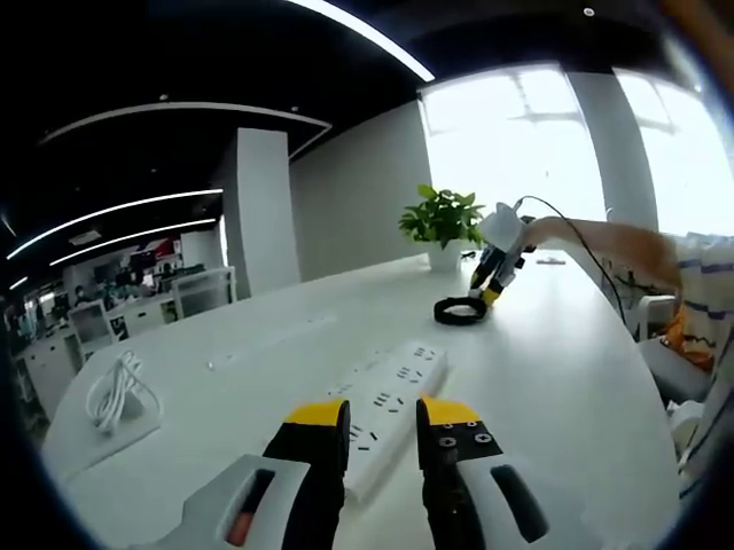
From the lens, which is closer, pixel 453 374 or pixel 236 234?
pixel 453 374

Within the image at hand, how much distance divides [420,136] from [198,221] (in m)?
4.87

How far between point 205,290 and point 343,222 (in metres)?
2.07

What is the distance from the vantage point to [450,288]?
653mm

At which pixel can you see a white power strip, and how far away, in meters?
(385, 414), 0.171 meters

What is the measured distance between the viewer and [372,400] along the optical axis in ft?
0.61

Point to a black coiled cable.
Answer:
(460, 308)

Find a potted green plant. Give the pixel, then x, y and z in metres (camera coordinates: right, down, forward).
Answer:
(442, 225), at (0.245, -0.226, 0.860)

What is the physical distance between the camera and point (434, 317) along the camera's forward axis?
17.37 inches

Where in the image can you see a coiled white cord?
(118,395)

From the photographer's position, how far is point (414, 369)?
0.23m

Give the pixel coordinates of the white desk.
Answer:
(539, 378)

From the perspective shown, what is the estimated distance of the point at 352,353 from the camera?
334 mm

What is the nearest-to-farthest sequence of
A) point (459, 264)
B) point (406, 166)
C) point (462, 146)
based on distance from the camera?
point (459, 264) → point (462, 146) → point (406, 166)

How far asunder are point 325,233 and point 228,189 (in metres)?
1.45

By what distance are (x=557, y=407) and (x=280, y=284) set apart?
284.1 cm

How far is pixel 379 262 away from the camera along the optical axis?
2.79m

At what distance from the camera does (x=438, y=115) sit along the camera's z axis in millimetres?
2020

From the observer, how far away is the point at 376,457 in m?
0.13

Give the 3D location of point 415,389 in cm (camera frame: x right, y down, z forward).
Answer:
(3.6, 9.4, 20.5)

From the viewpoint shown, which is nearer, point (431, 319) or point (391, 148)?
point (431, 319)

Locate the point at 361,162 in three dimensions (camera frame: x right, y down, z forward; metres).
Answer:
(-0.177, -1.488, 2.635)
